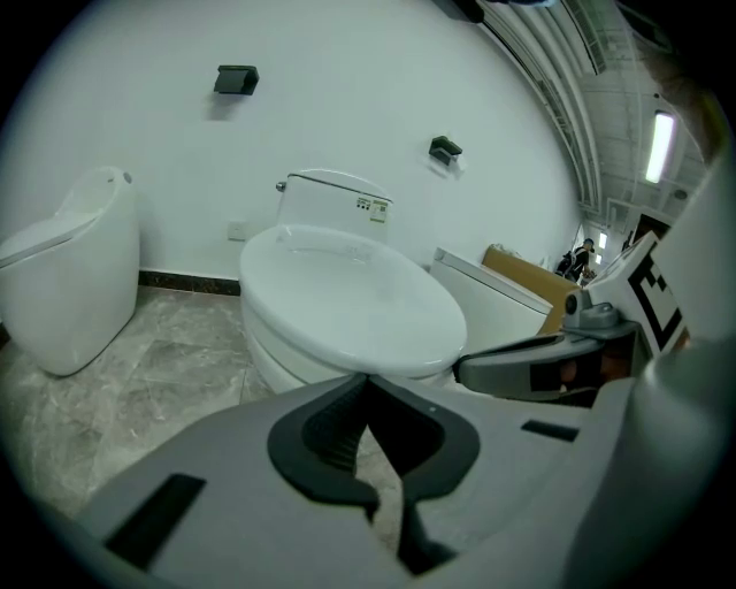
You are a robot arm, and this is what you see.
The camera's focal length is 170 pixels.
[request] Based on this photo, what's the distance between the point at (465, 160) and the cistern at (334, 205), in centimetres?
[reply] 104
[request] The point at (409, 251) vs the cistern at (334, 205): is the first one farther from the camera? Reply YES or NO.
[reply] YES
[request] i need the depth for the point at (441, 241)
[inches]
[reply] 44
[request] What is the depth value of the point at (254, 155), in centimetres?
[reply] 59
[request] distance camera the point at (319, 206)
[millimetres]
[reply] 510
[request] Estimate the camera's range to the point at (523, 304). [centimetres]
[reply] 55
